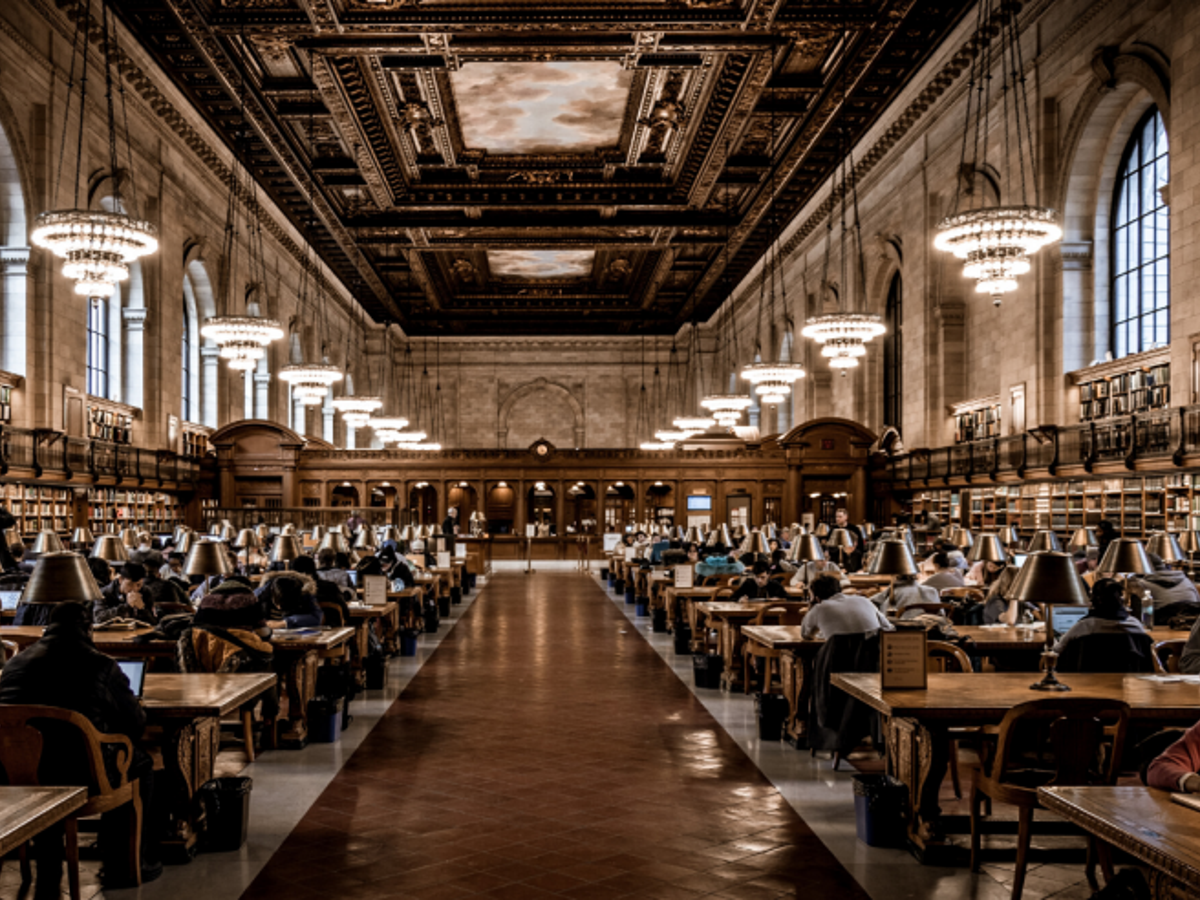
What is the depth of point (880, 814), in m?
5.00
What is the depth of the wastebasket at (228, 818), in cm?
496.9
